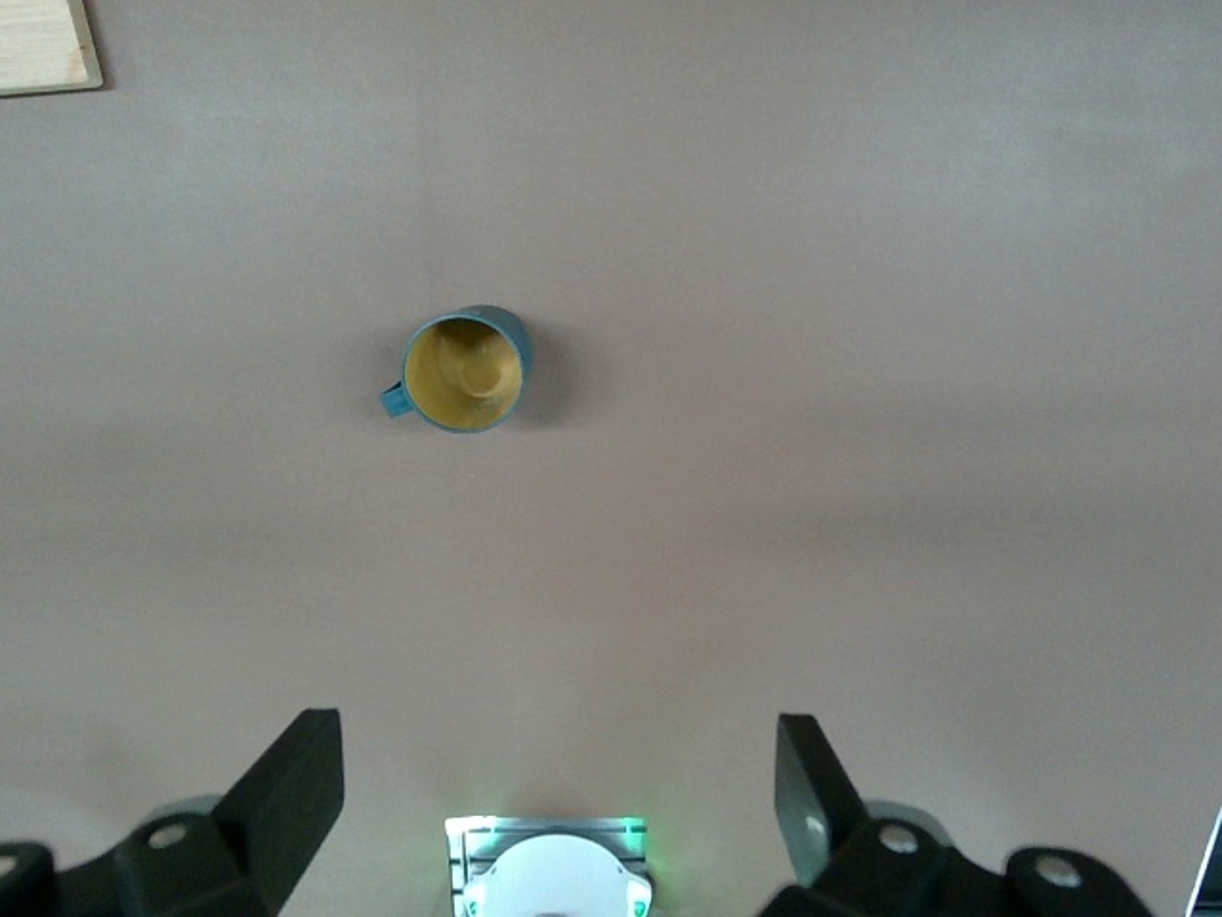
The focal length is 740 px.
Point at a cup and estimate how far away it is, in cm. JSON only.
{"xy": [464, 371], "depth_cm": 58.8}
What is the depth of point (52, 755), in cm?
69.4
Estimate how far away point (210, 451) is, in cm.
60.7
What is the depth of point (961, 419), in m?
0.607
